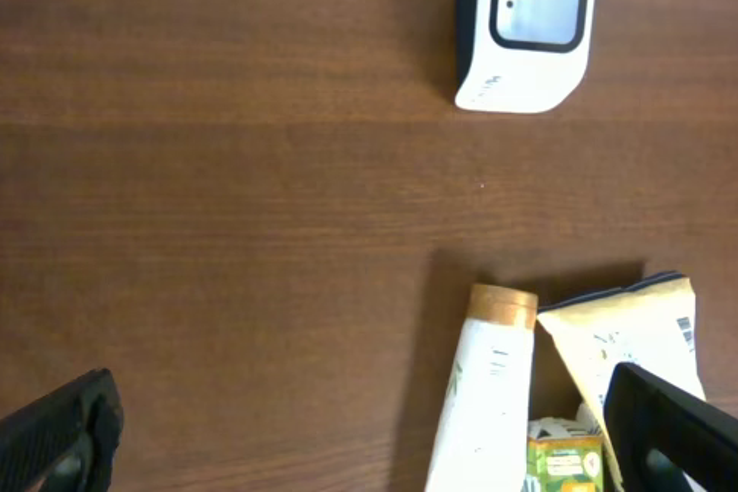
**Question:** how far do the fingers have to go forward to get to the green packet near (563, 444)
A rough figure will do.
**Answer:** About 17 centimetres.

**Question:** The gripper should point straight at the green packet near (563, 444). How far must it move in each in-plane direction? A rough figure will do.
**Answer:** Correction is 14 centimetres to the right and 22 centimetres down.

